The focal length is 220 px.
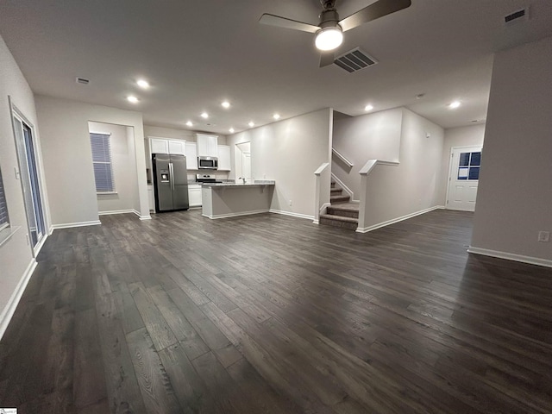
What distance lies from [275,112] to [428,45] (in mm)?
3568

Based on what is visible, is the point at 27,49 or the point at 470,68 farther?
the point at 470,68

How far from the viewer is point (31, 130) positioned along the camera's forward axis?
13.4 ft

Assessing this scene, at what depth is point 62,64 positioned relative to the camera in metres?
3.21

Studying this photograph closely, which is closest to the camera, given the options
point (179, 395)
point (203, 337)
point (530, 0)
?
point (179, 395)

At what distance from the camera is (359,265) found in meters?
2.94

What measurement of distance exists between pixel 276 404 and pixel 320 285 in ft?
4.40

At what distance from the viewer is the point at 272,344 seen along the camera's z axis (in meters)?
1.57

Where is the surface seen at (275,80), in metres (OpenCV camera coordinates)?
(-0.01, -2.15, 3.78)

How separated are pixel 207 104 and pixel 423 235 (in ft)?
17.6

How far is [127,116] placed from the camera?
5.52 meters

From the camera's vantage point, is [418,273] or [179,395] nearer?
[179,395]

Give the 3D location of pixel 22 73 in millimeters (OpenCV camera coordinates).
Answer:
(-3970, -2090, 3490)

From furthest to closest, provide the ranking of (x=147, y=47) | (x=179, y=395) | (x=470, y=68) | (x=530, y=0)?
(x=470, y=68), (x=147, y=47), (x=530, y=0), (x=179, y=395)

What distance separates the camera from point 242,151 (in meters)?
9.08

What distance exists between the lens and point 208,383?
1.27 meters

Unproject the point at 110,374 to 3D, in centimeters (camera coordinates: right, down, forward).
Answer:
(-98, 100, 133)

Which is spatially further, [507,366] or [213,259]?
[213,259]

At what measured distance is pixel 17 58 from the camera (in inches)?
119

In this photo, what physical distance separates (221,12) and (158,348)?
9.76 feet

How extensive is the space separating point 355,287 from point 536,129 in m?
3.10

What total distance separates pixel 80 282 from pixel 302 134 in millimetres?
5324

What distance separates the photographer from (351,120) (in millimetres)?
6523
